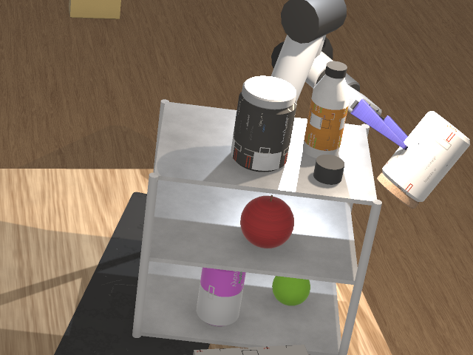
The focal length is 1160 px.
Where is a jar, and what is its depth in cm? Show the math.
Location: (264, 123)
Edges: (256, 171), (271, 77)
Size in the image = sqrt((271 - 256)^2 + (171 - 77)^2) = 95 px
Real size ≈ 13.5 cm
Depth = focal length * real size / size in the image = 1160 * 13.5 / 95 = 164.8 cm
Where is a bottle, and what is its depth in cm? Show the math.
Location: (327, 112)
Edges: (319, 155), (338, 61)
Size in the image = sqrt((338 - 319)^2 + (155 - 61)^2) = 96 px
Real size ≈ 14.2 cm
Depth = focal length * real size / size in the image = 1160 * 14.2 / 96 = 171.6 cm
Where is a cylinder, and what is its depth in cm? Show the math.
Location: (329, 169)
Edges: (325, 184), (331, 155)
Size in the image = sqrt((331 - 325)^2 + (184 - 155)^2) = 30 px
Real size ≈ 4.4 cm
Depth = focal length * real size / size in the image = 1160 * 4.4 / 30 = 170.1 cm
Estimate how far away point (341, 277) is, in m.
1.700
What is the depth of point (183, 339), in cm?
176.0
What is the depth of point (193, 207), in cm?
180.9
